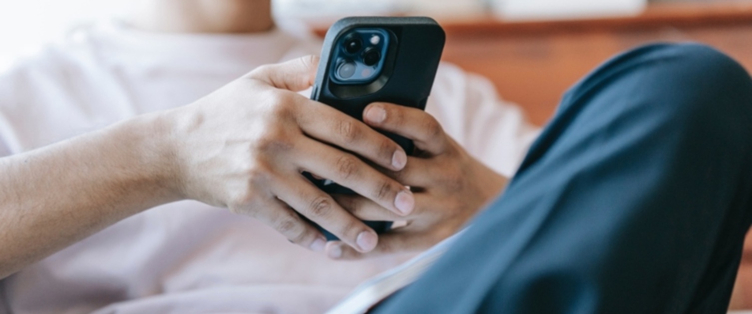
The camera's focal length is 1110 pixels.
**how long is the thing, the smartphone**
Estimated 142 millimetres.

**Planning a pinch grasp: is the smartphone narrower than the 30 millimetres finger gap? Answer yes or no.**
No.

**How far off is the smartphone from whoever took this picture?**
Looks like 704 millimetres.

